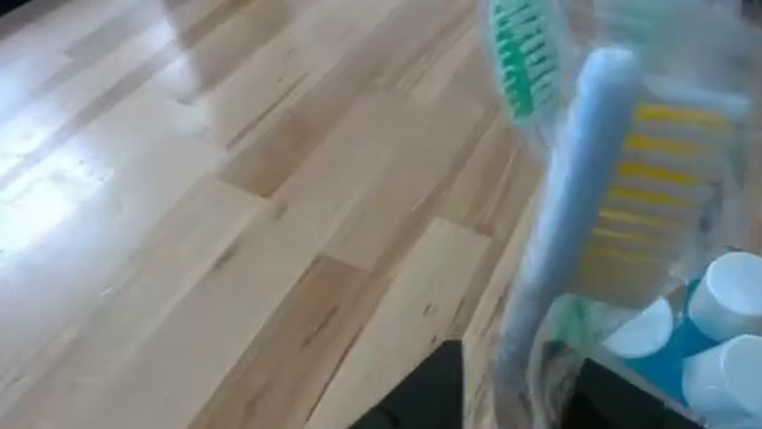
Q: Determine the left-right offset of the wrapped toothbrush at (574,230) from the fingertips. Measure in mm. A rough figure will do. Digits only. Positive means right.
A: 7
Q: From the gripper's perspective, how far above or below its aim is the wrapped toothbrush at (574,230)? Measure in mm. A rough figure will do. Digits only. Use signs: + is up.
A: 37
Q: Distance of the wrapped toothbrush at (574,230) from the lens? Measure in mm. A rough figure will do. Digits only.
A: 72
